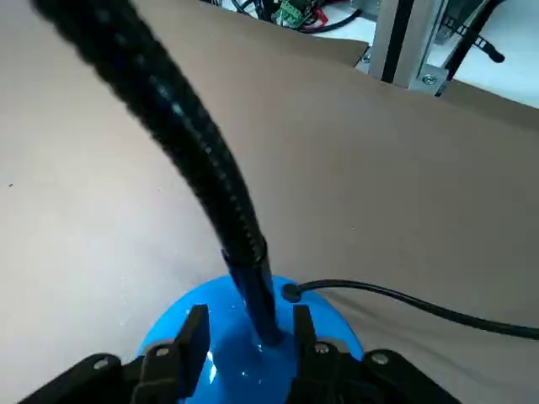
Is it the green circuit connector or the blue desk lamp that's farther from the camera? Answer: the green circuit connector
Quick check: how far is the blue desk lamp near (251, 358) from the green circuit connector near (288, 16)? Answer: 34.6cm
